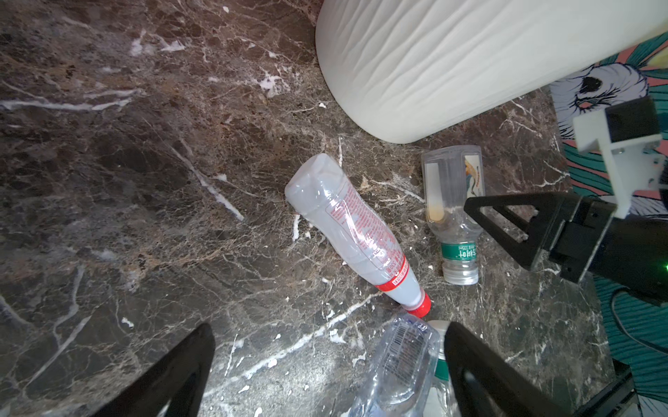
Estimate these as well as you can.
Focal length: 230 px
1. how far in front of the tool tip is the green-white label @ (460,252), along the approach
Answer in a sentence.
The axial distance from the jaws to the green-white label @ (460,252) is 17.0 cm.
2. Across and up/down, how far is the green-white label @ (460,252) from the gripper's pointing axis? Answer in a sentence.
The sideways and vertical offset from the gripper's axis to the green-white label @ (460,252) is 16.4 cm to the right and 9.5 cm down.
